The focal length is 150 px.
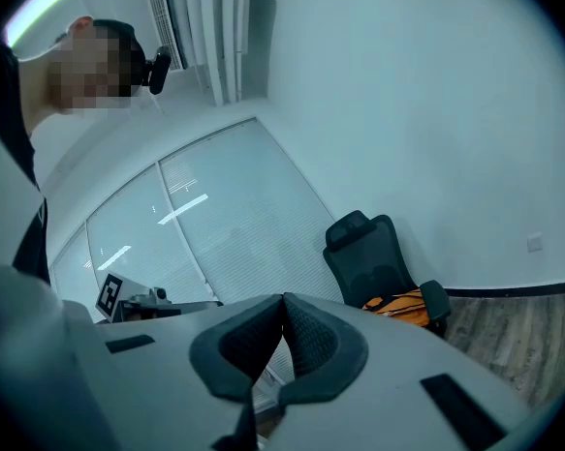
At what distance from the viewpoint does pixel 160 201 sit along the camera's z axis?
101.9 centimetres

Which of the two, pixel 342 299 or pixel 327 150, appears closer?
pixel 342 299

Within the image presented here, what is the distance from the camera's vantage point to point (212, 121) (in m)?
1.265

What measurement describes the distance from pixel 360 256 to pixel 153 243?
151.2cm

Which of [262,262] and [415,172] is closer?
[415,172]

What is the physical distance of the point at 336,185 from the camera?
1.221 m

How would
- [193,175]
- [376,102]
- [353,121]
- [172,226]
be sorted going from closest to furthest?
[376,102] < [353,121] < [172,226] < [193,175]

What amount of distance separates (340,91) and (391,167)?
61.7 cm

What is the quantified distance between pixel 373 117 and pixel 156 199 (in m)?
1.722

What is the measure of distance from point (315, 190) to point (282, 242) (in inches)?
20.82

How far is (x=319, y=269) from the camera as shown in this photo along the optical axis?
1069 mm

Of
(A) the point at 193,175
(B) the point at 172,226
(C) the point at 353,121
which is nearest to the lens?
(C) the point at 353,121

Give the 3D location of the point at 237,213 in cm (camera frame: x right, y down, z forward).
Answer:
(-34.0, -9.1, 108.8)

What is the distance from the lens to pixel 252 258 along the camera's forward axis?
40.35 inches

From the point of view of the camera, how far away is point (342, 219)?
0.964m

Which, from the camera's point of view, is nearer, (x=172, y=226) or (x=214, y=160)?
(x=172, y=226)

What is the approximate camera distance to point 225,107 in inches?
52.29

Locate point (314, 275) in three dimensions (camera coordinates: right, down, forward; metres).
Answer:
(0.238, 0.374, 1.054)

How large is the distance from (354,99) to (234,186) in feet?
3.532

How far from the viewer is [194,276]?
934 mm

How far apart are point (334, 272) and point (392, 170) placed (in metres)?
0.787

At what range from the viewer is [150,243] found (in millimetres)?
932

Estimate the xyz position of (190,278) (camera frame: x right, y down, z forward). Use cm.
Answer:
(-65.9, 38.3, 92.6)
